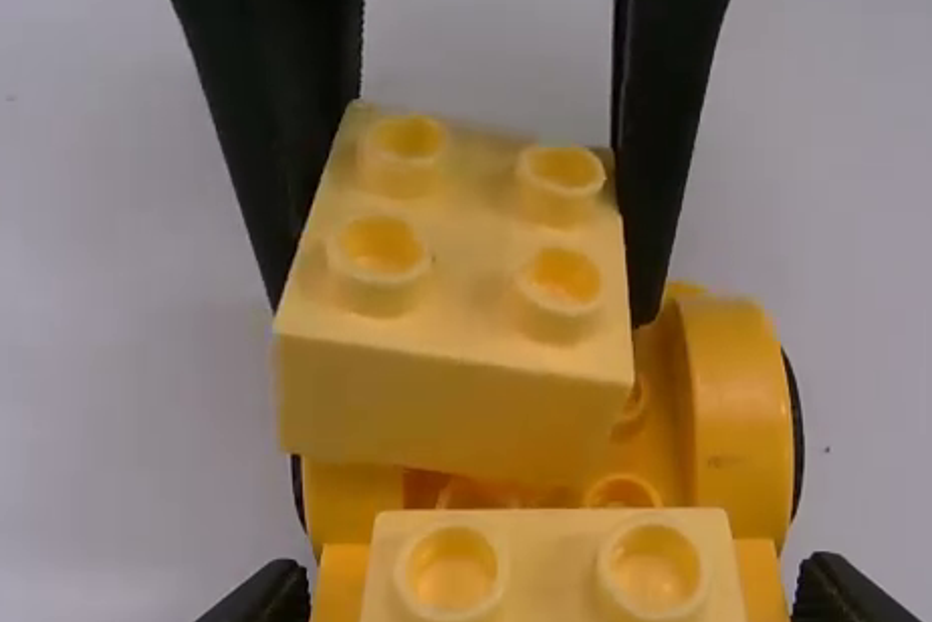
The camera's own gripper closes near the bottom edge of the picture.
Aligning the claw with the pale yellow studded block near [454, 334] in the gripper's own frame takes 0.01 meters left and 0.04 meters up.
